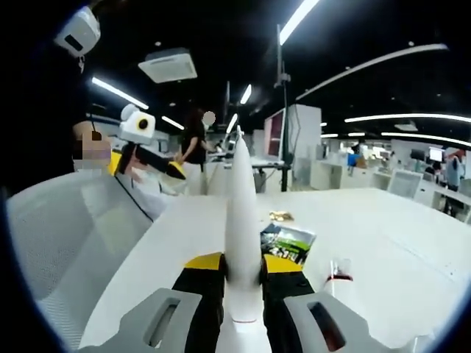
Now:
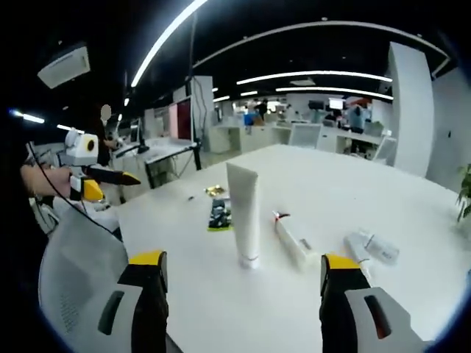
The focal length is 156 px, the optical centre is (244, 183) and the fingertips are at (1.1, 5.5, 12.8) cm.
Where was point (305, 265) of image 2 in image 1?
out of view
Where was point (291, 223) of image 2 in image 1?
[349, 292]
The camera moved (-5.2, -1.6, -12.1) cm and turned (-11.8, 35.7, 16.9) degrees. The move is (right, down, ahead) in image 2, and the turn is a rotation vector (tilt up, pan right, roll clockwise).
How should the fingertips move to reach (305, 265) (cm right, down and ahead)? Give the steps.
Match in image 1: out of view, so can't triangulate
Estimated depth ≈ 24.1 cm
Right of the camera ≈ 11.0 cm
Down from the camera ≈ 14.9 cm
From the fingertips = (right, down, depth) - fingertips = (11.0, 14.9, 24.1) - (1.1, 5.5, 12.8) = (9.9, 9.4, 11.3) cm
Would closing now pinch that exact spot? no
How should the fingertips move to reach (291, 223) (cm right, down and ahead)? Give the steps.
Match in image 1: (349, 292)
Lens distortion: too large to triangulate
Estimated depth ≈ 30.6 cm
Right of the camera ≈ 9.8 cm
Down from the camera ≈ 8.2 cm
From the fingertips = (right, down, depth) - fingertips = (9.8, 8.2, 30.6) - (1.1, 5.5, 12.8) = (8.7, 2.7, 17.8) cm
Would closing now pinch that exact spot? no
